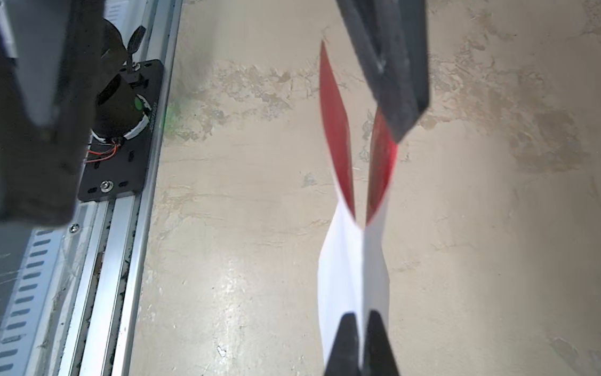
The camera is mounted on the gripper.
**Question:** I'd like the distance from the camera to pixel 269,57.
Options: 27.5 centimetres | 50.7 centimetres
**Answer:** 50.7 centimetres

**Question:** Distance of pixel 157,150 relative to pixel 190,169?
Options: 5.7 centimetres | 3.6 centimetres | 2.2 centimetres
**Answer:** 5.7 centimetres

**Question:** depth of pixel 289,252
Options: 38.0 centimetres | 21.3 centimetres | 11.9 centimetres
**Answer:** 38.0 centimetres

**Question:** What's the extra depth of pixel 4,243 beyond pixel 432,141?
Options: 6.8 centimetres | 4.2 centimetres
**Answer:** 6.8 centimetres

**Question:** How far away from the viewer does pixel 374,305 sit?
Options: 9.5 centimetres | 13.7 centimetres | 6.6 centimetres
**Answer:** 9.5 centimetres

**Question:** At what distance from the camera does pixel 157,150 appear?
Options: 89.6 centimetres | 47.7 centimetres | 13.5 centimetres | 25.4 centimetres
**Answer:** 47.7 centimetres

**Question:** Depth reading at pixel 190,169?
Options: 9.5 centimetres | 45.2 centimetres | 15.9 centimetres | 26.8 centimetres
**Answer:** 45.2 centimetres

